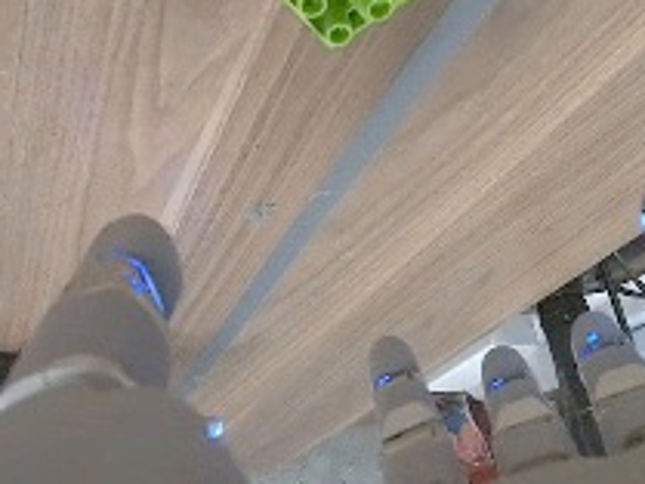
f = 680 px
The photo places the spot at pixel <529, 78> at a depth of 32.4 centimeters.
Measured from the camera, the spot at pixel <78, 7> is 25.0 centimeters away.
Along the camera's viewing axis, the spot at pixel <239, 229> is 39.5 centimeters out.
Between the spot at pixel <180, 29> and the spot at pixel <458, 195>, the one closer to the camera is the spot at pixel <180, 29>.
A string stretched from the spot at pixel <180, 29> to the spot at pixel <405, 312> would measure 34.0 centimeters.
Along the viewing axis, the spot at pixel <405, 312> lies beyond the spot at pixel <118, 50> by 28.6 centimeters.
